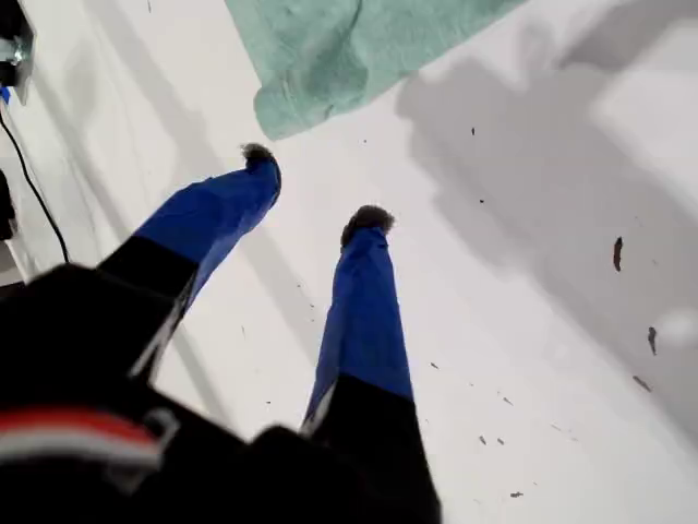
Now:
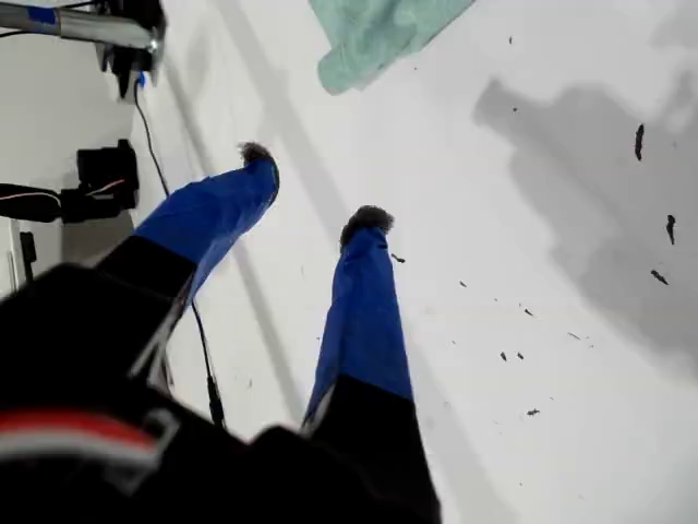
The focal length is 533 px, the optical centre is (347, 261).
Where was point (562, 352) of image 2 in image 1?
[545, 442]
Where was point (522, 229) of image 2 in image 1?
[497, 324]
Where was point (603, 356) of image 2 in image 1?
[588, 450]
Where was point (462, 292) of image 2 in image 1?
[433, 373]
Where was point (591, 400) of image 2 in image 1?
[576, 487]
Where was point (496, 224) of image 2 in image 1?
[467, 315]
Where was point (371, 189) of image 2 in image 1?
[318, 258]
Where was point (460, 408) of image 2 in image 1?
[437, 481]
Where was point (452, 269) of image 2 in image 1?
[419, 349]
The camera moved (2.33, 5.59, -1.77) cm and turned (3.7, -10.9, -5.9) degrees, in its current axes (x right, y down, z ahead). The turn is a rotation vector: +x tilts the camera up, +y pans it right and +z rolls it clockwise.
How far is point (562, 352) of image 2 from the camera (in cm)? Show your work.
In image 1: (545, 442)
Lens distortion: small
Corrected for the turn = (545, 442) rotated by (-3.7, 10.9, 5.9) degrees = (653, 528)
Shift in y = 528 - 352 = 176 px
Pixels from centre = 528 - 261 = 267 px
Depth = (focal length · move down - pixels from centre · move ahead) / shift = (533 · 5.59 - 267 · (-1.77)) / 176 = (2979.47 - (-472.59)) / 176 = 3452.06 / 176 = 19.6 cm
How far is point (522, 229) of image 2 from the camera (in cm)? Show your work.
In image 1: (497, 324)
Lens distortion: small
Corrected for the turn = (497, 324) rotated by (-3.7, 10.9, 5.9) degrees = (606, 387)
Shift in y = 387 - 229 = 158 px
Pixels from centre = 387 - 261 = 126 px
Depth = (focal length · move down - pixels from centre · move ahead) / shift = (533 · 5.59 - 126 · (-1.77)) / 158 = (2979.47 - (-223.02)) / 158 = 3202.49 / 158 = 20.3 cm
